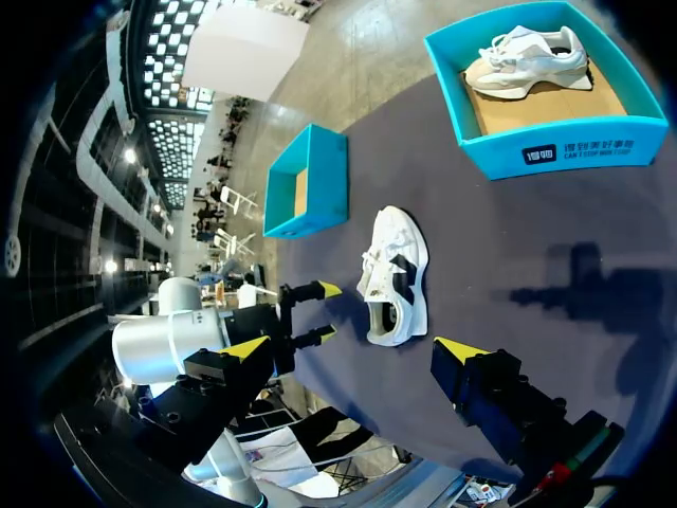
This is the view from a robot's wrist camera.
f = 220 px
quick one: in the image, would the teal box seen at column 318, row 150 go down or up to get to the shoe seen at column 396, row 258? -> down
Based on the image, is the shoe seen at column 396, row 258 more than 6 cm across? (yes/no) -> yes
